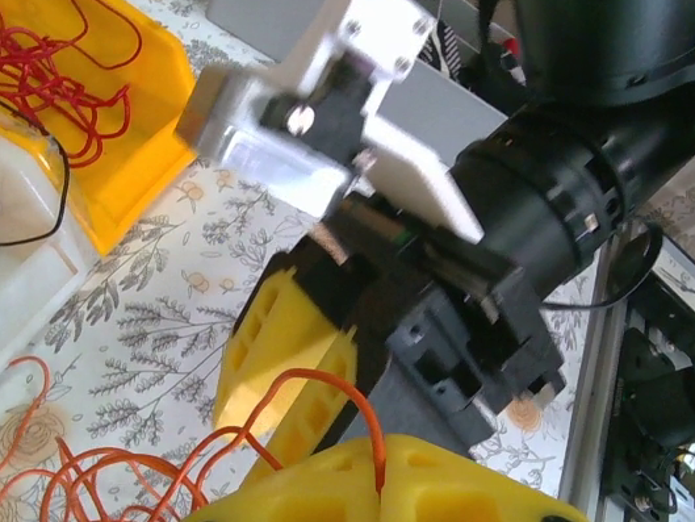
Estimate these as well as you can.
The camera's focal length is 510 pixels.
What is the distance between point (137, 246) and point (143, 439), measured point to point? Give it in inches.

4.6

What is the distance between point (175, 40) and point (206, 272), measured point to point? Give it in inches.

5.5

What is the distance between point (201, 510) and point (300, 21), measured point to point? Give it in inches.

16.9

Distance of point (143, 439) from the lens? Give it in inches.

10.5

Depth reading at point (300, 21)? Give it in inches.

16.9

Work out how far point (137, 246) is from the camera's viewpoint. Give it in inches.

12.5

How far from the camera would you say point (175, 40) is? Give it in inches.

12.0

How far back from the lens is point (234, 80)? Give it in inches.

4.5

